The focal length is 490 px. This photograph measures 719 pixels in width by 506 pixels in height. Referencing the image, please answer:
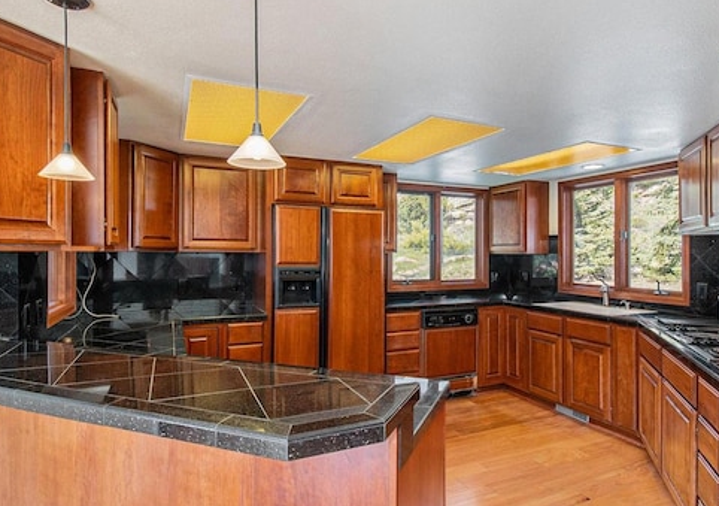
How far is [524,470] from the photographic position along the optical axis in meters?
2.84

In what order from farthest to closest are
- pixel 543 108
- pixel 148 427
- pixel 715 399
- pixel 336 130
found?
pixel 336 130
pixel 543 108
pixel 715 399
pixel 148 427

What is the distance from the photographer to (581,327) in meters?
3.66

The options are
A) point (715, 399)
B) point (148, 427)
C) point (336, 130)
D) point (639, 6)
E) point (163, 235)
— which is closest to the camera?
point (148, 427)

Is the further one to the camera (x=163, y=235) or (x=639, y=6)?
(x=163, y=235)

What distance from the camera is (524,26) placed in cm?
162

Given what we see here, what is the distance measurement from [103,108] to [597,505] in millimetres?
2994

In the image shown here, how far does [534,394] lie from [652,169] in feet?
6.79

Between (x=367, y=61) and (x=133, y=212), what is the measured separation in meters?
2.17

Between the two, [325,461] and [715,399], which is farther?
[715,399]

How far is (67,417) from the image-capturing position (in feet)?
3.81

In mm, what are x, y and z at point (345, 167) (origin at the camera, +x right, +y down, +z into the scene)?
(-103, -658, 3879)

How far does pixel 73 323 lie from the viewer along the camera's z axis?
2.85 meters

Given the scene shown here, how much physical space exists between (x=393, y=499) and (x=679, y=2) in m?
1.61

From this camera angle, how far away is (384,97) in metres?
2.36

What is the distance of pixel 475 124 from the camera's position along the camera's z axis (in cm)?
277

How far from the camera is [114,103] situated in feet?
7.68

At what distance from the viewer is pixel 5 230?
1.63 m

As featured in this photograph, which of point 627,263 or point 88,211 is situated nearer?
point 88,211

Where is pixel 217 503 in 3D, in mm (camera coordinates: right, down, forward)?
(-328, 580, 1110)

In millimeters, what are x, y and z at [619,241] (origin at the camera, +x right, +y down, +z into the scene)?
(2198, -97, 4018)

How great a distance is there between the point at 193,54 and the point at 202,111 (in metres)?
0.75

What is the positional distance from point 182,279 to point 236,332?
2.73ft
